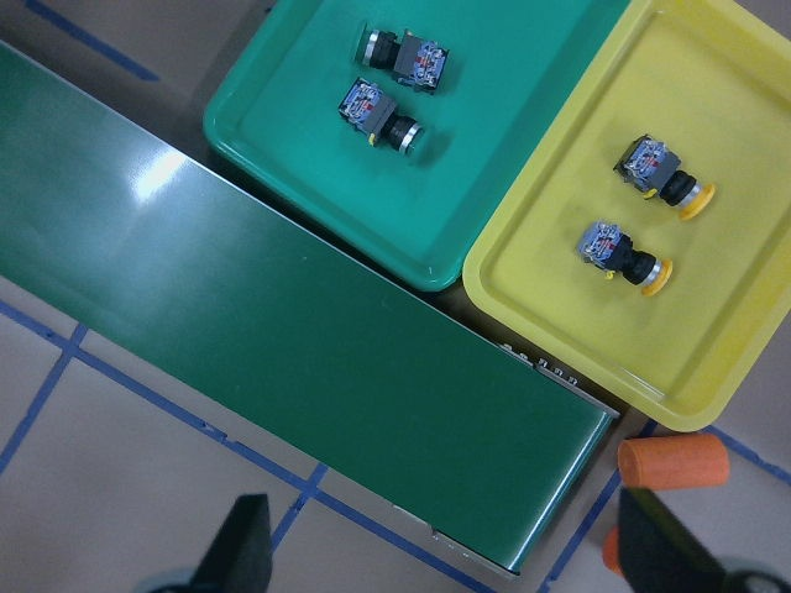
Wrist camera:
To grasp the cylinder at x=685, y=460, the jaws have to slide right.
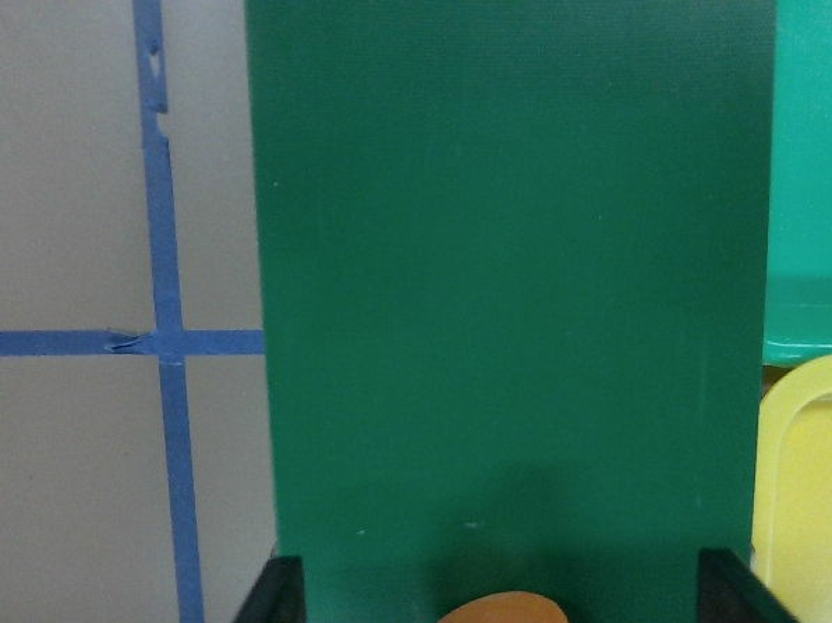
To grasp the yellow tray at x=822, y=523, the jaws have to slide right.
